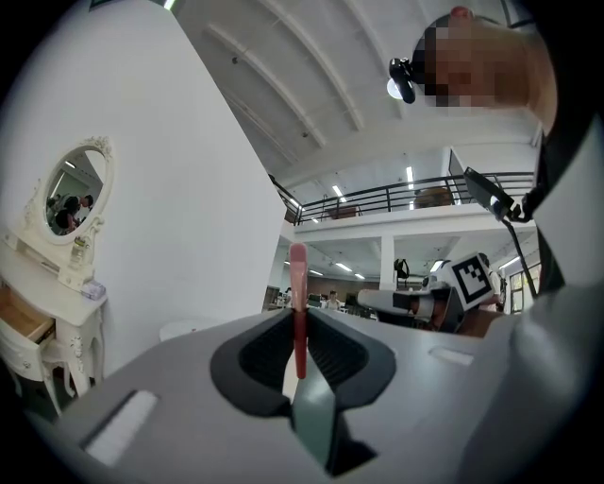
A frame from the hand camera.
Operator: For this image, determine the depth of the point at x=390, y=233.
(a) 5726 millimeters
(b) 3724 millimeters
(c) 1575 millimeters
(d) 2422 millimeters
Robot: d
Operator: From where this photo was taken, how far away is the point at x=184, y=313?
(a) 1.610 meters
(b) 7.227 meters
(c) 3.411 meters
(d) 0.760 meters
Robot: d
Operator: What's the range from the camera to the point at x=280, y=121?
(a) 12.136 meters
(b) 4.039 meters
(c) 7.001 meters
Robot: b
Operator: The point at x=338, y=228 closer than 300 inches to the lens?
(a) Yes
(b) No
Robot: a
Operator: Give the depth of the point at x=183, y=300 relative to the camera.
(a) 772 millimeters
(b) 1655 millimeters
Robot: a
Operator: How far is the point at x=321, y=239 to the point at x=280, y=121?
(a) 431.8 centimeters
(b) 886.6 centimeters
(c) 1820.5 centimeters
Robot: a
